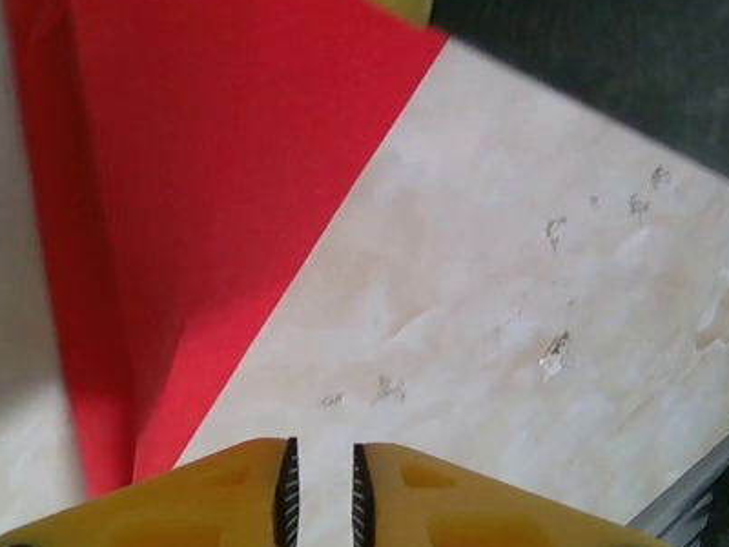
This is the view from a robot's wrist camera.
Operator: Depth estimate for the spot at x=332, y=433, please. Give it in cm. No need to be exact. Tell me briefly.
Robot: Depth: 15 cm.
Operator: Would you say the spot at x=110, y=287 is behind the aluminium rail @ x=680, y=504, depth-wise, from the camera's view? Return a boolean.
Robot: false
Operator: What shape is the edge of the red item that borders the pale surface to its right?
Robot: It is a long, straight edge that runs diagonally.
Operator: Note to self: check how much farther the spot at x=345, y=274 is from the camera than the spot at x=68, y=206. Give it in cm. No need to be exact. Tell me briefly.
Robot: 4 cm, approximately.
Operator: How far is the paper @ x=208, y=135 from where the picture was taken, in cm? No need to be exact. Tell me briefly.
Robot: That's 10 cm.
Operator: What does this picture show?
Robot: A gripper's two yellow fingers with ribbed black pads point at a pale, marbled, worn surface, with a folded red sheet-like item on the left and a dark object at the top right.
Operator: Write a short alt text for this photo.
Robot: Close view from a yellow gripper over a scuffed cream surface beside a bright red folded item.
